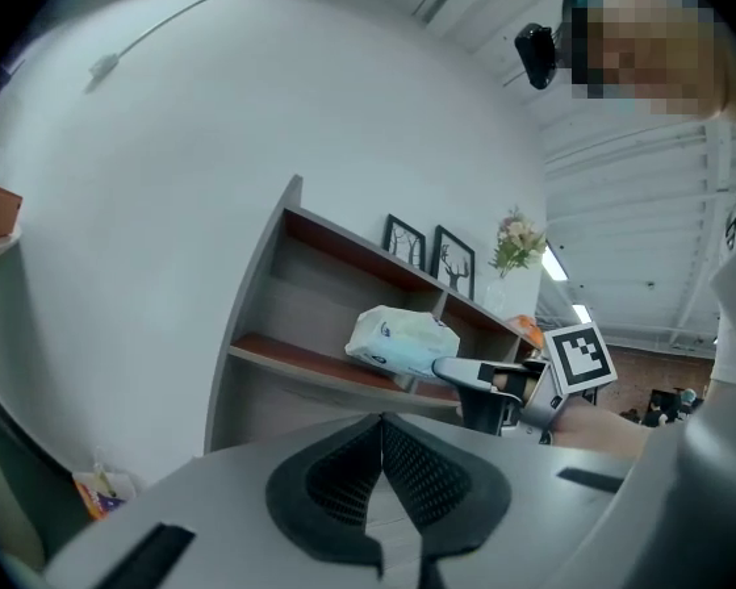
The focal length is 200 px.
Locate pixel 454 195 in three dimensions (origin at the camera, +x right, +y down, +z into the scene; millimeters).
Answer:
(264, -317, 560)

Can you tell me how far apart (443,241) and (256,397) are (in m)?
0.584

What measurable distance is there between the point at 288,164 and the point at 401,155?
305 millimetres

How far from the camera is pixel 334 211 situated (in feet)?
1.403

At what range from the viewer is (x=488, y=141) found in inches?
26.35

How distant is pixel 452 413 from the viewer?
0.529 metres

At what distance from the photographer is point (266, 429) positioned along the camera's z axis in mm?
351

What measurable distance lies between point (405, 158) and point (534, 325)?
67.3 cm

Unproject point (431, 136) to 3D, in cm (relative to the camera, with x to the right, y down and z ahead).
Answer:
(19.8, -52.9, 54.7)

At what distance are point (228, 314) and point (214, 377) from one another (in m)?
0.153

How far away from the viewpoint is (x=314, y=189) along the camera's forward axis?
0.415 metres

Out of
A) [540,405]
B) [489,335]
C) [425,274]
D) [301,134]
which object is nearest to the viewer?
[540,405]

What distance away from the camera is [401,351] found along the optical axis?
0.225m

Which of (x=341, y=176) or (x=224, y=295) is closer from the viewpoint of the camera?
(x=224, y=295)

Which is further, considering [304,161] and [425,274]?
[304,161]

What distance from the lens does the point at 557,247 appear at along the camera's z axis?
1.953m

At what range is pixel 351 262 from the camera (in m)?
0.412

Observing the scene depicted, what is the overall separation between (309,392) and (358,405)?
120mm

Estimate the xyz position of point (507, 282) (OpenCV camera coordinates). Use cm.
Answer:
(50.9, -5.4, 62.7)

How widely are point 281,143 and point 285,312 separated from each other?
387mm

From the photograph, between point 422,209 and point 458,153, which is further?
point 458,153

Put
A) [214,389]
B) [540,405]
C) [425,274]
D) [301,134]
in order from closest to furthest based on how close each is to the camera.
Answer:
1. [540,405]
2. [214,389]
3. [425,274]
4. [301,134]

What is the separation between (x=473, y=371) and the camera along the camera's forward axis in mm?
183
